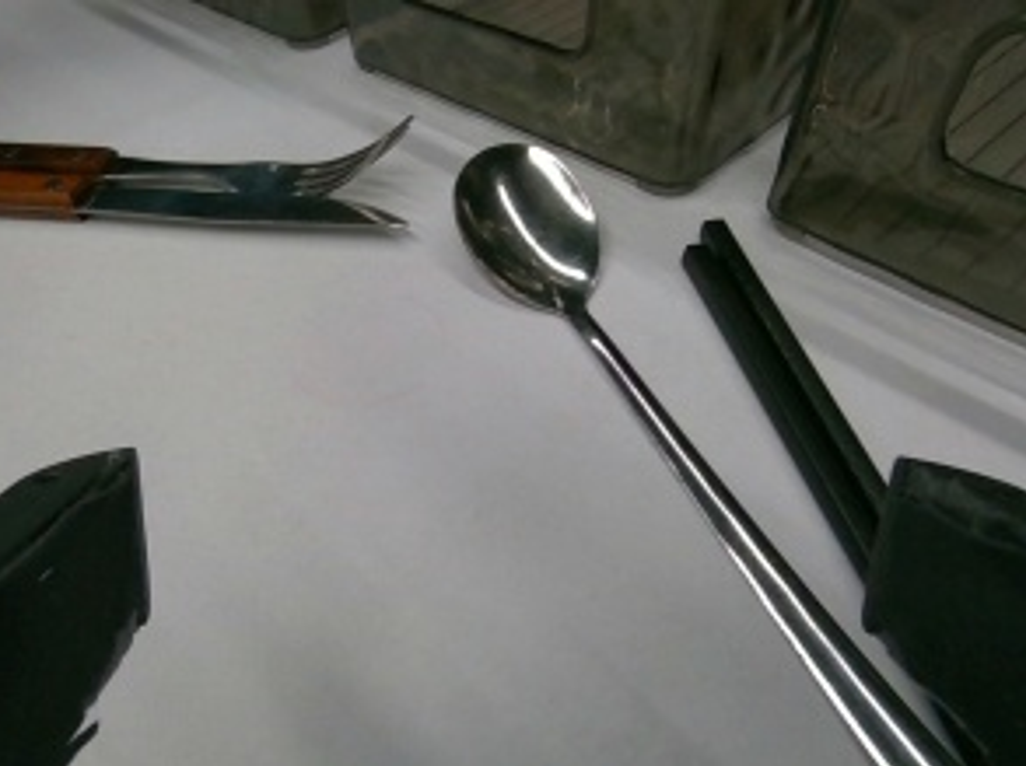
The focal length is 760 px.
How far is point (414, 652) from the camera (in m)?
0.14
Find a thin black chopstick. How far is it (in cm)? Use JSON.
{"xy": [838, 466], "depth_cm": 14.9}
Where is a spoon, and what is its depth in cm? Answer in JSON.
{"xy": [523, 208], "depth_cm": 19.6}
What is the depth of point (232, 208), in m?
0.23
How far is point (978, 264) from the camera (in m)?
0.17
